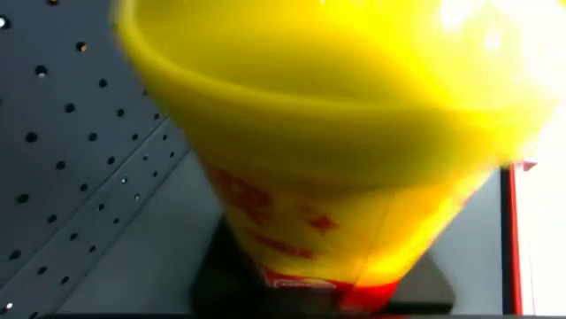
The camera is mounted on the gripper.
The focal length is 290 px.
- measured depth of the spot at (163, 159) (centimetres): 26.3
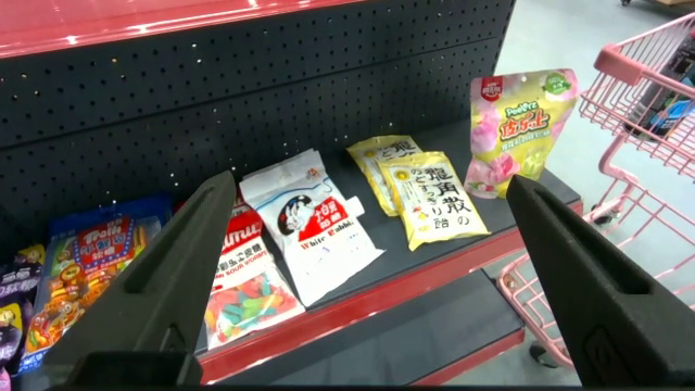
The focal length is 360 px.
- measured depth of the spot at (141, 24) (centimetres): 16.7
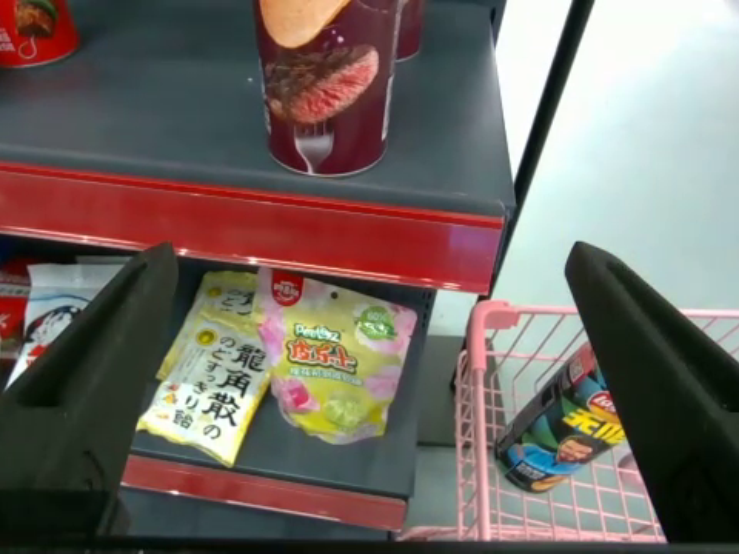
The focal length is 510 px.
- measured depth of the spot at (214, 126) (centimetres): 28.3
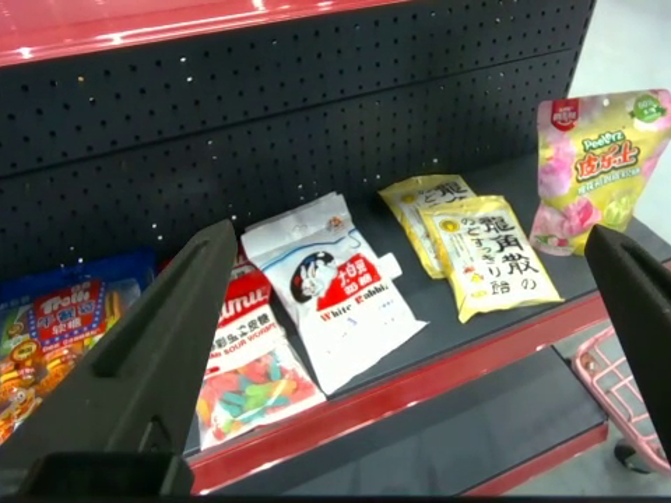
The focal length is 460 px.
- measured depth of the spot at (612, 119) (centimetres): 50.7
